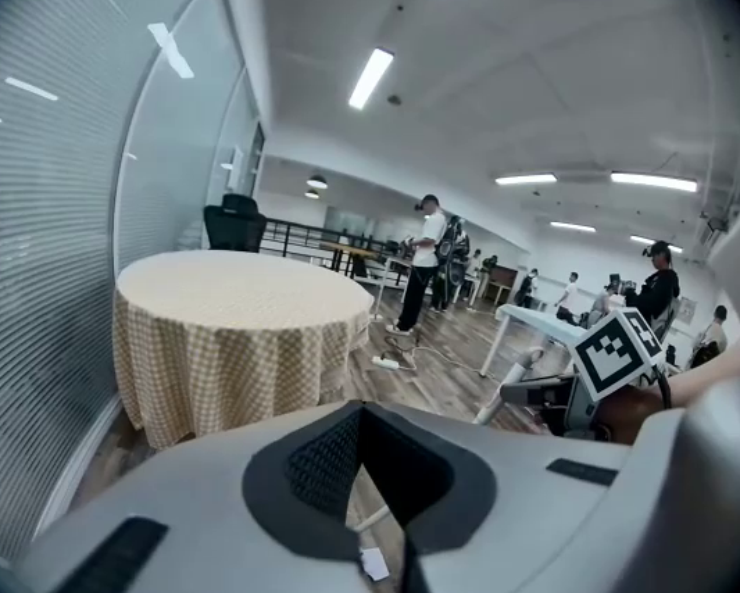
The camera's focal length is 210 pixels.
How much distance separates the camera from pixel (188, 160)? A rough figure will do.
Around 3 ft.
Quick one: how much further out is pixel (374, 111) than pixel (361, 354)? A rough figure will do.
Around 4 ft.
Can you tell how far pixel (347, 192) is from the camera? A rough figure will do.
Around 15 ft.
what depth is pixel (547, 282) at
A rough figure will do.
Around 16 ft.
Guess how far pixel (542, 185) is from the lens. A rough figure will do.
Around 12 ft.
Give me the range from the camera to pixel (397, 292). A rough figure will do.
Around 15 ft.
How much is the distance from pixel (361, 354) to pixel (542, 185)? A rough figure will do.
Around 18 ft.
